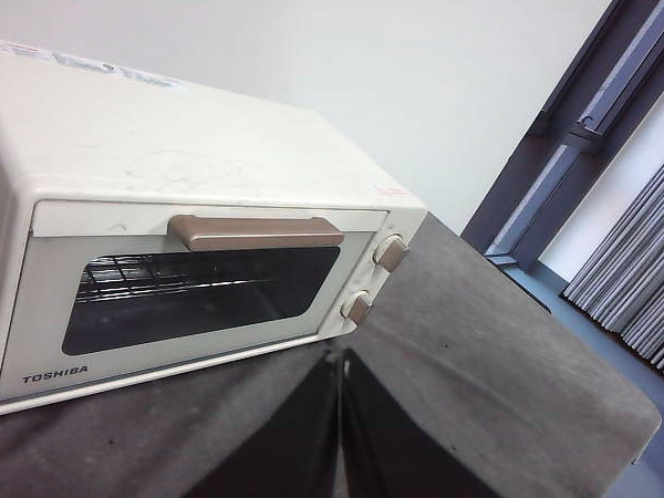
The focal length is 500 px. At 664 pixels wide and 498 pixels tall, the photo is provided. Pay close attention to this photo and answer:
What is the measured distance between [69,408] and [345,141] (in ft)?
1.189

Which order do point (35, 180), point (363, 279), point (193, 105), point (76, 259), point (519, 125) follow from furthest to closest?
point (519, 125) > point (363, 279) > point (193, 105) > point (76, 259) > point (35, 180)

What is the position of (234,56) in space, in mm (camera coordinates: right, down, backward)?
(-156, -306, -802)

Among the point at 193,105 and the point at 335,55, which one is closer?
the point at 193,105

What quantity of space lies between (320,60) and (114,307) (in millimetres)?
698

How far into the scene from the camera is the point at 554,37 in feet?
4.536

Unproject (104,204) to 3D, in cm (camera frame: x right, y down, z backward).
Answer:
(-12.5, -2.5, -27.9)

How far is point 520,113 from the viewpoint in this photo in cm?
154.1

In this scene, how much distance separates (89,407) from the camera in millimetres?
393

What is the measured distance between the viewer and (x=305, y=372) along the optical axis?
0.535m

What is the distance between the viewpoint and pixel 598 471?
0.623 metres

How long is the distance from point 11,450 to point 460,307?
25.54 inches

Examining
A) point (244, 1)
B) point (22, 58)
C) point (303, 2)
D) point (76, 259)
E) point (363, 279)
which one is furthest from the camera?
point (303, 2)

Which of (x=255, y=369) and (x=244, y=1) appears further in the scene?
(x=244, y=1)

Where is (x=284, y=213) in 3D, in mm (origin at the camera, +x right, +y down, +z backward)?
(-35, -27, -370)

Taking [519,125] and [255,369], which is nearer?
[255,369]

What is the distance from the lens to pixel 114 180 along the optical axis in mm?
286

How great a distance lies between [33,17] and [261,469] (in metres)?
0.702

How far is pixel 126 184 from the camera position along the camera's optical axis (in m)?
0.289

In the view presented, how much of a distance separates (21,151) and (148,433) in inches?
9.26

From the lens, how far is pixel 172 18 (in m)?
0.698

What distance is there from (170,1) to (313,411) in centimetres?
72.6

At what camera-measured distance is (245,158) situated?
1.289 feet
